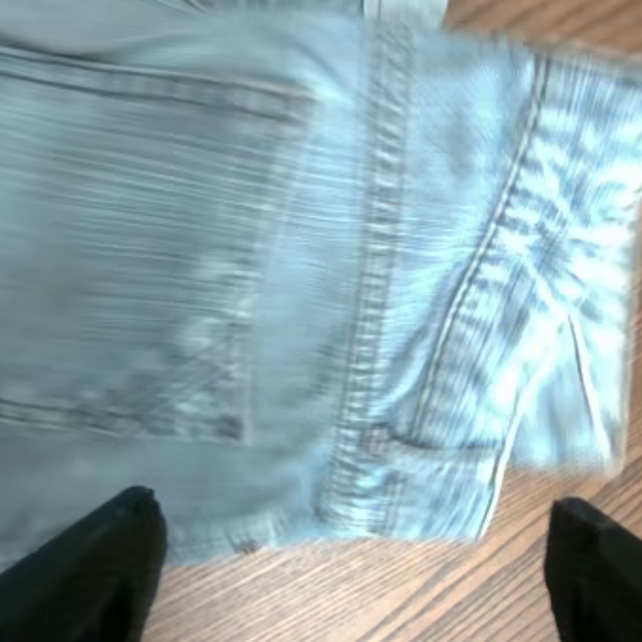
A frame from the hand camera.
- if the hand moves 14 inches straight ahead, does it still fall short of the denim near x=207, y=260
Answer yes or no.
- No.
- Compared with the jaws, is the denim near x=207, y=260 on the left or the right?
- Left.
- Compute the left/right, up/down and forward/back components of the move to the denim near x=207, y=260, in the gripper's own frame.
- Left 2.4 inches, down 0.9 inches, forward 6.3 inches.
